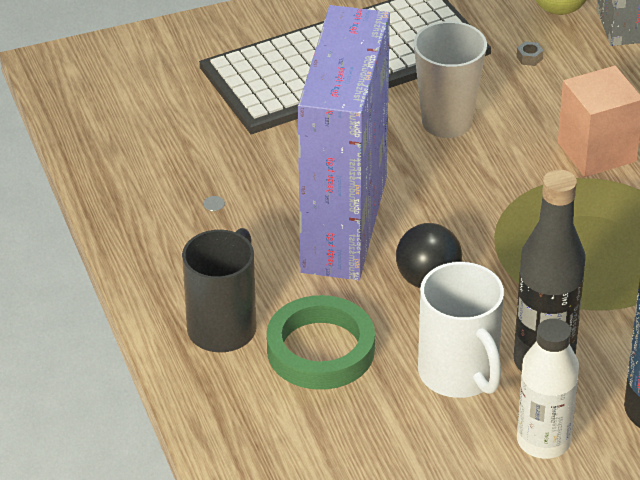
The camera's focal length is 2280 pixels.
> Under 1.3 m from the camera, the cup at (448,76)?
[A] Yes [B] No
B
> Where along the depth axis is the mug at (460,330), counting from the camera?
[A] 1.10 m [B] 2.13 m
B
> Relative to the spot at (186,302), how far back does the spot at (542,65) sit?
[A] 0.34 m [B] 0.18 m
A
> How distant is the box at (343,141) from the cup at (448,76)?
[A] 0.36 m [B] 0.25 m [C] 0.18 m
B
> Given 3 m, is the box at (343,141) nearer the camera than that?
[A] No [B] Yes
B
> Depth to the spot at (299,440), please.
[A] 4.55 m [B] 9.65 m [C] 20.43 m [D] 2.15 m
D
> For this image, determine the depth of the spot at (89,203).
[A] 2.39 m [B] 5.23 m [C] 11.41 m [D] 24.90 m
A
> What's the straight distance from the mug at (460,330) over to the spot at (622,148)?
[A] 1.38 m [B] 0.39 m [C] 0.73 m
B
